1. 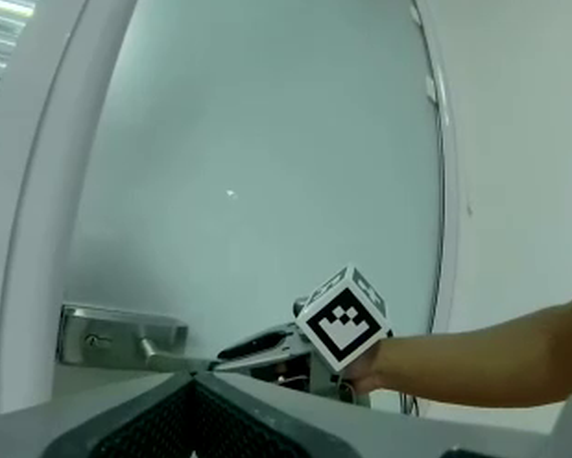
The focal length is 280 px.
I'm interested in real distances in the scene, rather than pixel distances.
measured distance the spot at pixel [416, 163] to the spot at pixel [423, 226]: 0.15 meters
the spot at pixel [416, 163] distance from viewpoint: 0.70 meters
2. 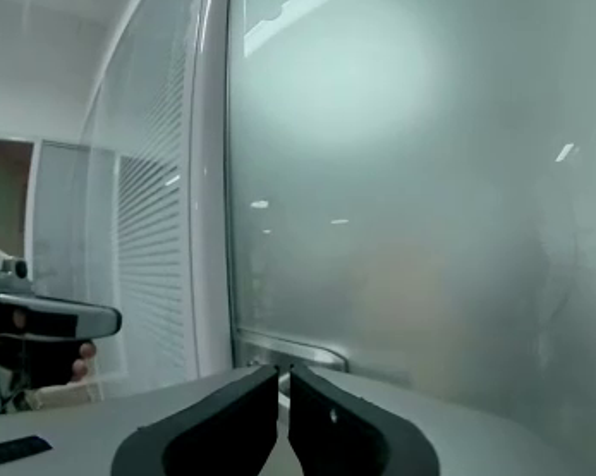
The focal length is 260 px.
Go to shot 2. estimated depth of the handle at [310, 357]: 0.26 meters
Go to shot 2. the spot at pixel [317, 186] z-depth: 0.28 meters
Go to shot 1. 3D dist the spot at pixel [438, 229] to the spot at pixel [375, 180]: 0.41 meters
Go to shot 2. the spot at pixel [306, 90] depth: 0.29 meters
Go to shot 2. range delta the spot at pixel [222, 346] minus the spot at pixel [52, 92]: -1.19 meters
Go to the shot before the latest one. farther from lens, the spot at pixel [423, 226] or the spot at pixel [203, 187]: The spot at pixel [423, 226]
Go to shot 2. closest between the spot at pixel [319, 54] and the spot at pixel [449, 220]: The spot at pixel [449, 220]
